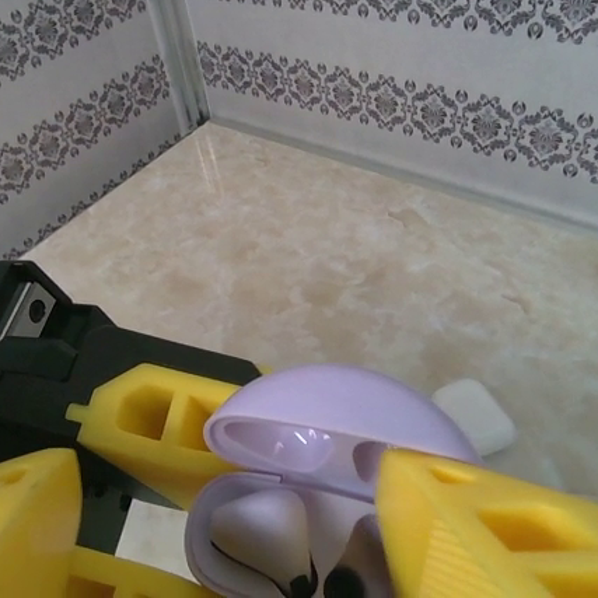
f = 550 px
offset from gripper axis to the open purple charging case @ x=339, y=416: Right by 17 mm and up by 14 mm
fingertip distance (the white case @ x=475, y=413): 376 mm
